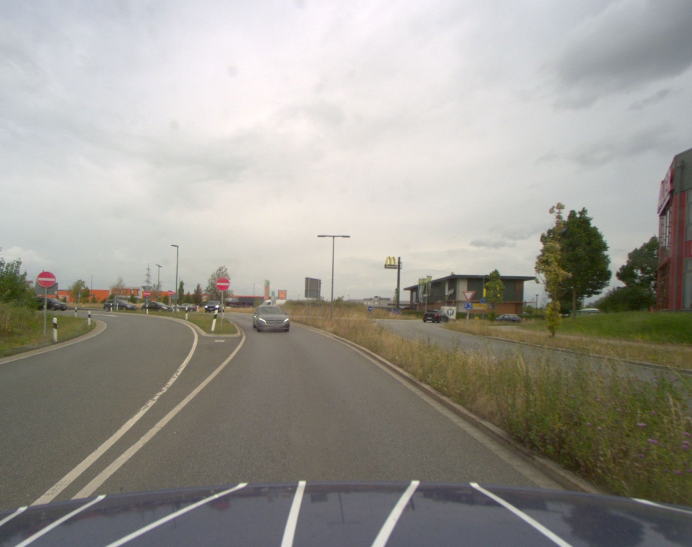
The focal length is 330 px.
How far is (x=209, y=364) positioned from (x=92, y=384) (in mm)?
2880

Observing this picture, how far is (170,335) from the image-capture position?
1601cm

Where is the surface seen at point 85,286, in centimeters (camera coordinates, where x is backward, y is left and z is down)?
(-6403, 5523, 256)

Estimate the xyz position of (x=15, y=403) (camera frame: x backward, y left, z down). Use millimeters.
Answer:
(-5119, 6043, 2326)

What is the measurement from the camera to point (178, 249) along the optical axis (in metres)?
32.9

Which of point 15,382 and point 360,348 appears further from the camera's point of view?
point 360,348

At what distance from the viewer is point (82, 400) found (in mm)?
5397

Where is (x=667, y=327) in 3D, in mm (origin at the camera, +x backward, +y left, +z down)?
(-19080, -16004, 2906)

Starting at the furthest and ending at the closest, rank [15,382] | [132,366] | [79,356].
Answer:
[79,356] > [132,366] > [15,382]

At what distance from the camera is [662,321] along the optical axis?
803 inches

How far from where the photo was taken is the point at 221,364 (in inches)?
355

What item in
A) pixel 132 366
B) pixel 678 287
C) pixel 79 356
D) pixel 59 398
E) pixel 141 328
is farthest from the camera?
pixel 678 287

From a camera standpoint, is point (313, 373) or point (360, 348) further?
point (360, 348)

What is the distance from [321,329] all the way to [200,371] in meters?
12.1

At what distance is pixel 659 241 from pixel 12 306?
2003 inches

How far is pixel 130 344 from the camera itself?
12.7 metres

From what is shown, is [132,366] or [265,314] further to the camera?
[265,314]

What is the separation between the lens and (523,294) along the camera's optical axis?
75.1 metres

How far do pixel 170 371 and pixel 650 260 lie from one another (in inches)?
1834

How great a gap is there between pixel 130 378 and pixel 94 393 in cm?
130

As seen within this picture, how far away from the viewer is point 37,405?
5002 mm

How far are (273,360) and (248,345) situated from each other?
12.6 feet

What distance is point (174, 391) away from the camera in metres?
6.13
